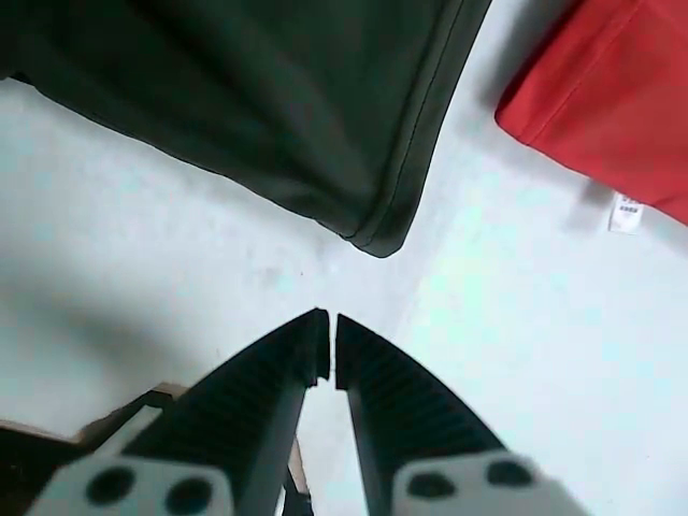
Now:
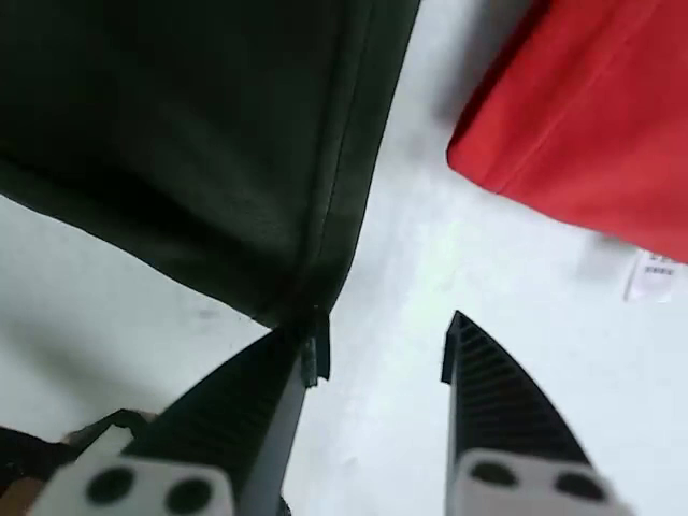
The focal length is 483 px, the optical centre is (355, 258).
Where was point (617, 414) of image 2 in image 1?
[597, 352]
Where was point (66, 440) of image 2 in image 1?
[80, 434]
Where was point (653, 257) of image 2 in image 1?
[624, 199]
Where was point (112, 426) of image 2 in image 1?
[144, 407]
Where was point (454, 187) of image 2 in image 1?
[488, 154]
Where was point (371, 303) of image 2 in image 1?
[417, 254]
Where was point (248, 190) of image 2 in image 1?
[343, 148]
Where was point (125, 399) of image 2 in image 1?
[167, 369]
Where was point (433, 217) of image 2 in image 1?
[472, 178]
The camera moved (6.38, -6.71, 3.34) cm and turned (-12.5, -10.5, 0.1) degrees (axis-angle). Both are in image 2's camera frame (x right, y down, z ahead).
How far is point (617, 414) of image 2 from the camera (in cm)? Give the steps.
Match in image 1: (597, 352)
Lens distortion: small
With the camera's turn undone = (597, 352) rotated by (12.5, 10.5, -0.1) degrees = (714, 249)
Parallax in y = 249 - 414 = -165 px
Pixels from centre = 249 - 258 = -9 px
Depth = (focal length * move down - pixels from centre * move ahead) / parallax = (483 * (-6.71) - (-9) * 3.34) / (-165) = (-3240.93 - (-30.06)) / (-165) = -3210.87 / (-165) = 19.5 cm
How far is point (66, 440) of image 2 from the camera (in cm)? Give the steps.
Match in image 1: (80, 434)
Lens distortion: small
With the camera's turn undone = (80, 434) rotated by (12.5, 10.5, -0.1) degrees = (198, 313)
Parallax in x = 198 - 66 = 132 px
Pixels from centre = 198 - 355 = -157 px
Depth = (focal length * move right - pixels from centre * move ahead) / parallax = (483 * 6.38 - (-157) * 3.34) / 132 = (3081.54 - (-524.38)) / 132 = 3605.92 / 132 = 27.3 cm
